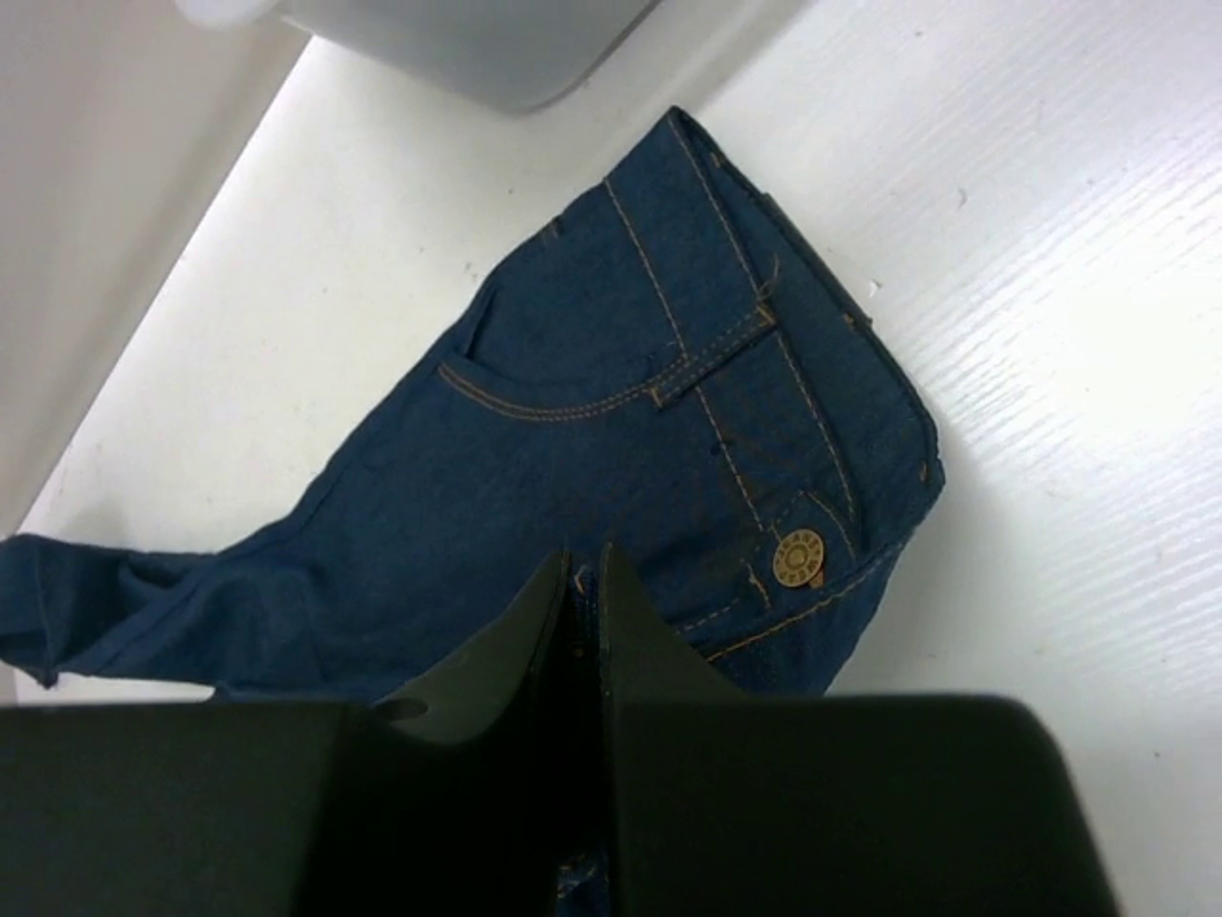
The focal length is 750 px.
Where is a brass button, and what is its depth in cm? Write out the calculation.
Location: (797, 556)
Endpoints: (799, 530), (799, 587)
Size in the image = 587 - 530 = 57 px
Real size ≈ 2.0 cm
Distance = focal length · real size / size in the image = 750 · 2.0 / 57 = 26.3 cm
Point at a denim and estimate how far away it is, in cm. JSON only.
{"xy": [631, 383], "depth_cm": 31.7}
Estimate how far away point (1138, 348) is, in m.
0.21
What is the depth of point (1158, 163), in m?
0.21
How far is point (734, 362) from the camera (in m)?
0.29
